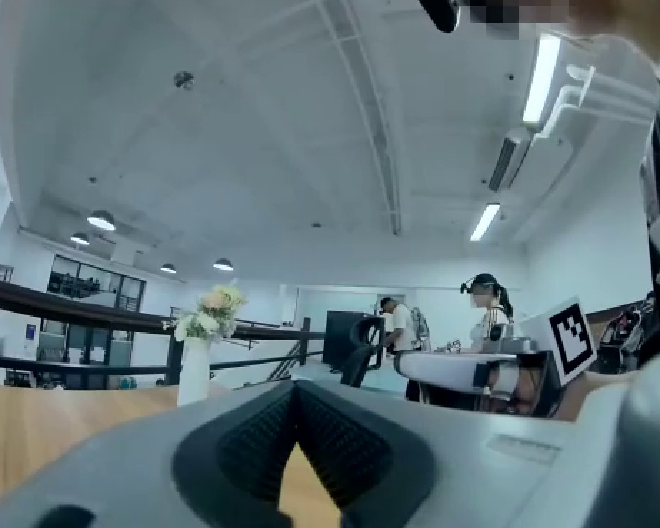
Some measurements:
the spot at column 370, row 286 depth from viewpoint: 17 feet.
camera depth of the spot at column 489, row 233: 13 feet.
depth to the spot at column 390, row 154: 9 feet.
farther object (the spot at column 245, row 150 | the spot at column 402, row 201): The spot at column 402, row 201.
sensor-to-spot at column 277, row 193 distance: 13 feet.
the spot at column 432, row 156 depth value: 9 feet.
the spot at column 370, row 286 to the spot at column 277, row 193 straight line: 10 feet.
